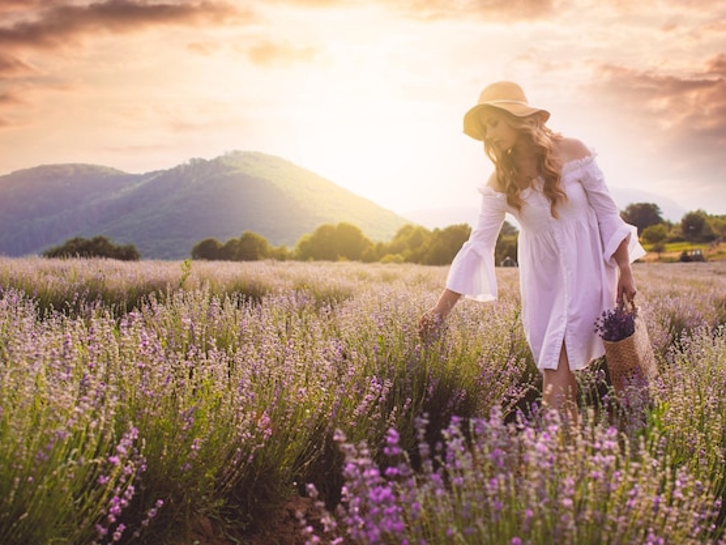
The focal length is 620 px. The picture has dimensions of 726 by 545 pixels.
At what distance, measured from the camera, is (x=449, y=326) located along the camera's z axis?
13.9ft

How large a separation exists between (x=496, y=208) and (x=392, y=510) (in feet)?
7.79

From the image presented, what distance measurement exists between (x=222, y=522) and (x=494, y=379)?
185cm

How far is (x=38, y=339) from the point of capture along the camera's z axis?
2.37 meters

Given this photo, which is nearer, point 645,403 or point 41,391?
point 41,391

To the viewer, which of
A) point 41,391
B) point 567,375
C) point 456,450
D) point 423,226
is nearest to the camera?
point 456,450

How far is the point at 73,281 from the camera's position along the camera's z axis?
6648 millimetres

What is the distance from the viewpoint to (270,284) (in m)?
7.48

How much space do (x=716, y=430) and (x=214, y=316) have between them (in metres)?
3.05

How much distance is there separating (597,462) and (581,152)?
2.18m

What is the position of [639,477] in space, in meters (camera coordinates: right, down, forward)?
(0.75, 0.56, 1.69)

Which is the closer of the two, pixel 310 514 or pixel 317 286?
pixel 310 514

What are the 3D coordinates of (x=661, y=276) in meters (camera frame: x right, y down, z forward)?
(6.59, 0.09, 13.66)

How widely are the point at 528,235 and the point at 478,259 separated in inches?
13.1

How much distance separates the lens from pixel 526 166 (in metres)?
3.30

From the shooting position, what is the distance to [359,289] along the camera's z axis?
7430mm

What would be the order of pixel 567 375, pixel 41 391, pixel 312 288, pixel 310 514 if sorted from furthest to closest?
pixel 312 288, pixel 567 375, pixel 310 514, pixel 41 391

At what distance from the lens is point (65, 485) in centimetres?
166

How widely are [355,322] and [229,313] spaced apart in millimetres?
918

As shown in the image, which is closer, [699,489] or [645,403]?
[699,489]

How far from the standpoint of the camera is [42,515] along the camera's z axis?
168 cm

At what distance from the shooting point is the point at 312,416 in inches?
107

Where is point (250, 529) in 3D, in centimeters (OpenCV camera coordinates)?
(-46, 104, 249)
